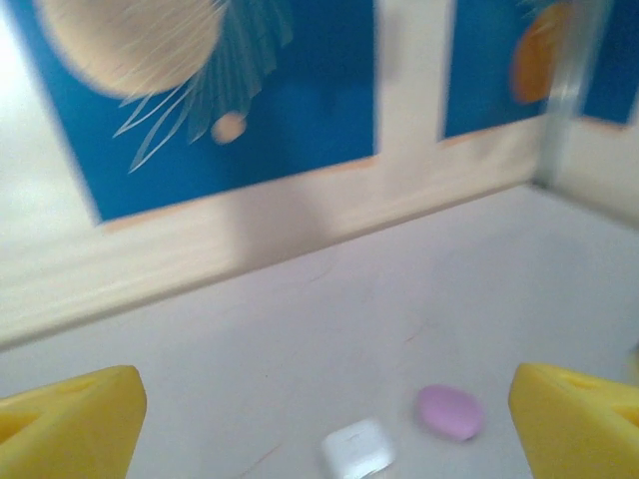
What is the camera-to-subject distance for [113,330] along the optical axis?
20.29 inches

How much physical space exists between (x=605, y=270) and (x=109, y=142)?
67.6 cm

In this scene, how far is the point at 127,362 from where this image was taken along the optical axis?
46.7 centimetres

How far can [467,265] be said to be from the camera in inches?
22.77

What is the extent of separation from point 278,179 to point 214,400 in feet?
1.026

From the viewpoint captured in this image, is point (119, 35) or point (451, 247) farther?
point (451, 247)

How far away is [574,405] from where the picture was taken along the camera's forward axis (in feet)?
0.235

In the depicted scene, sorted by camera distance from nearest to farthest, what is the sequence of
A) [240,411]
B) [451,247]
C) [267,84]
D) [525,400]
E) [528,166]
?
1. [525,400]
2. [240,411]
3. [267,84]
4. [451,247]
5. [528,166]

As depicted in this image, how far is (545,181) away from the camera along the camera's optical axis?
31.91 inches

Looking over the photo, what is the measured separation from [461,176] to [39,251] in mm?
681

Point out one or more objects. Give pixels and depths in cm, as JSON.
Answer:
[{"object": "white case", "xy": [357, 448], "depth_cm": 34.0}]

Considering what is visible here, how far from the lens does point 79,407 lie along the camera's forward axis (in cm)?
7.3

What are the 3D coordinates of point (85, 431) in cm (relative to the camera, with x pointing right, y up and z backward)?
(-4.4, -3.6, -7.3)

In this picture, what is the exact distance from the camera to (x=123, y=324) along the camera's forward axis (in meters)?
0.525

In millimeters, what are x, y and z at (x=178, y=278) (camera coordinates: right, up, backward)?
(-212, -60, -585)

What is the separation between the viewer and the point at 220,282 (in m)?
0.587

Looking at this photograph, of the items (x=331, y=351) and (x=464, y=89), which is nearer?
(x=331, y=351)

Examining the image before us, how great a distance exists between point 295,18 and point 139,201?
307mm
